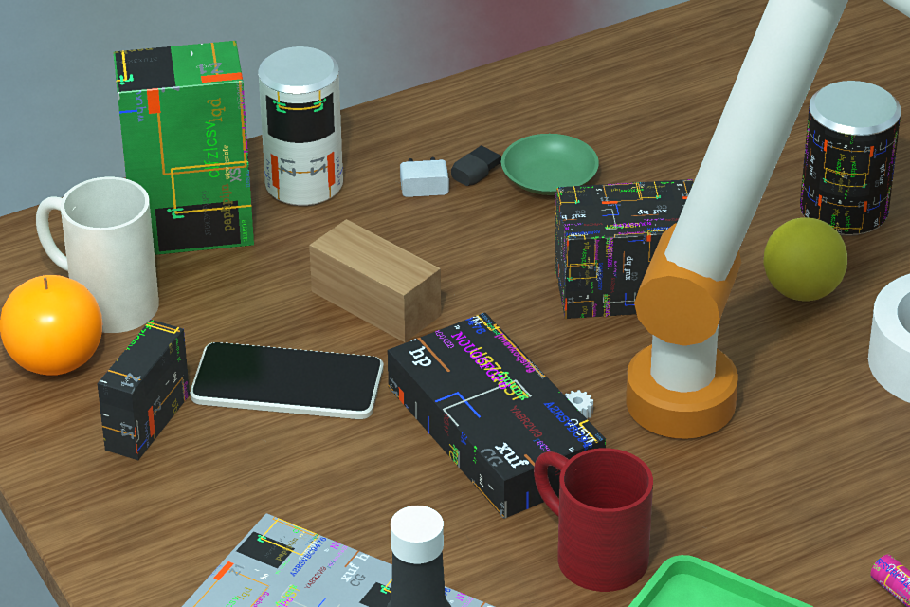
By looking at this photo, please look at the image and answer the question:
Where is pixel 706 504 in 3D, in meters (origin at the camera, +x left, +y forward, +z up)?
(-0.185, 1.983, -0.148)

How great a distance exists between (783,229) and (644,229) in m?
0.118

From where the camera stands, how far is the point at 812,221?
2138 millimetres

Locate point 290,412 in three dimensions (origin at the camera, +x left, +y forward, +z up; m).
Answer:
(0.126, 2.061, -0.083)

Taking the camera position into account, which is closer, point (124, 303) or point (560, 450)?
point (560, 450)

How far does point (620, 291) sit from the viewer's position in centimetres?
213.6

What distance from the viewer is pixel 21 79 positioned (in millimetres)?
3733

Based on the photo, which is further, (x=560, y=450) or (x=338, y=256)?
(x=338, y=256)

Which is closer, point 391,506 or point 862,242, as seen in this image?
point 391,506

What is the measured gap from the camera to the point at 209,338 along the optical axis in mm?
2133

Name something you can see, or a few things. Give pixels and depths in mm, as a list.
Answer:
- can (850, 156): 2175 mm

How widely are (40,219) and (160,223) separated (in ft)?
0.339

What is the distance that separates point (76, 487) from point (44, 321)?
0.445ft

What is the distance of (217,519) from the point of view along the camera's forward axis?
6.474 ft

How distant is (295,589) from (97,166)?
5.767ft

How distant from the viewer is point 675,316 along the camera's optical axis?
196.9cm

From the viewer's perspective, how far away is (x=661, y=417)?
202.5 cm

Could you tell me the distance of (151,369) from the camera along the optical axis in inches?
78.77
